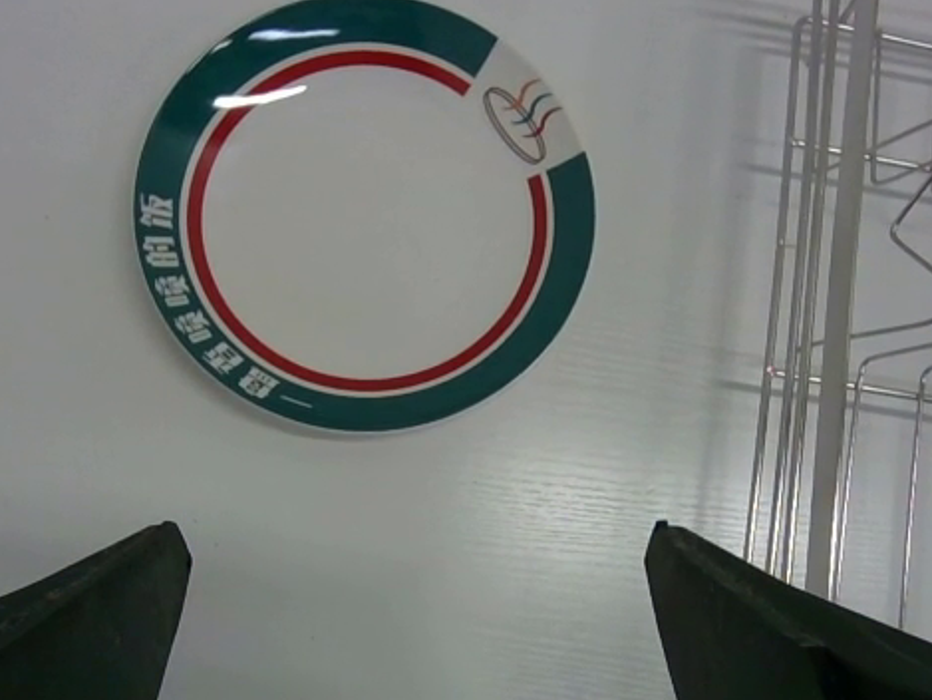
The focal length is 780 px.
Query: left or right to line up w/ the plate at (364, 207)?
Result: Left, I think.
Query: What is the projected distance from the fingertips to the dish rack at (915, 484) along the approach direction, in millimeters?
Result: 133 mm in the pointing direction.
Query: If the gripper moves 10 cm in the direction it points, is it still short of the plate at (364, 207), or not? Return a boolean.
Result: true
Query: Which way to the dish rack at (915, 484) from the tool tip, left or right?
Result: For the dish rack at (915, 484), it's right.
